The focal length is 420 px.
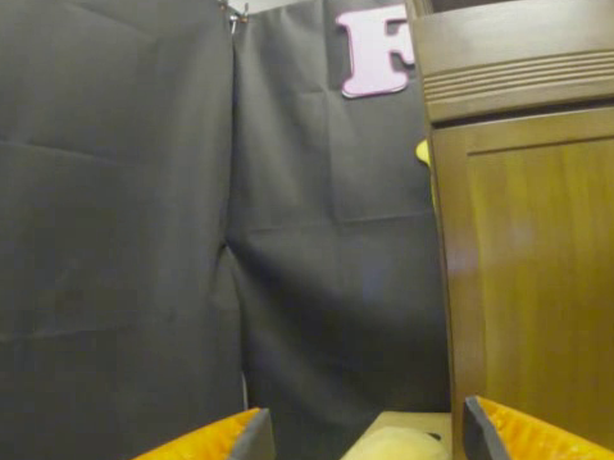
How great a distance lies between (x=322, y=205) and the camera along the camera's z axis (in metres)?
0.74

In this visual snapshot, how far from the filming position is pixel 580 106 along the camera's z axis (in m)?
0.25

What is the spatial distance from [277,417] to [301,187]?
536 mm

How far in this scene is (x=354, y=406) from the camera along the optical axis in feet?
2.39

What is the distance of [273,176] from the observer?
0.78 metres

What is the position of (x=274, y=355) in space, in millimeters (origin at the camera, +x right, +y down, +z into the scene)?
(-68, 281, 774)

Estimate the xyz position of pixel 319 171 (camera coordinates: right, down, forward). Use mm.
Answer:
(22, -122, 744)

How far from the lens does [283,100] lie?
767mm

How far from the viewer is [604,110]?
0.771 ft

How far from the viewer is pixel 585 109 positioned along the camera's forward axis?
246 mm

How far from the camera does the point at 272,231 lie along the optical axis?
77.3 cm

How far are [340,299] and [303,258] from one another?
108mm

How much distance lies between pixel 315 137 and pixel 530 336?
22.91 inches

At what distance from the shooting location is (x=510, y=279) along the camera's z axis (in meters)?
0.27

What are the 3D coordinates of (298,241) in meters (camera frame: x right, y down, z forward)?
(-0.017, 0.024, 0.753)
